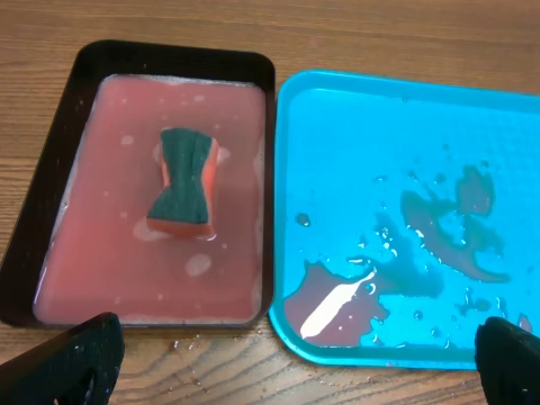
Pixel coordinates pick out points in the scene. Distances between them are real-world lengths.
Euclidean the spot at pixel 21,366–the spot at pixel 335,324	10.0 inches
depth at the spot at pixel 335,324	11.5 inches
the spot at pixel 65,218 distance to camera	12.5 inches
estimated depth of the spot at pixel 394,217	13.3 inches
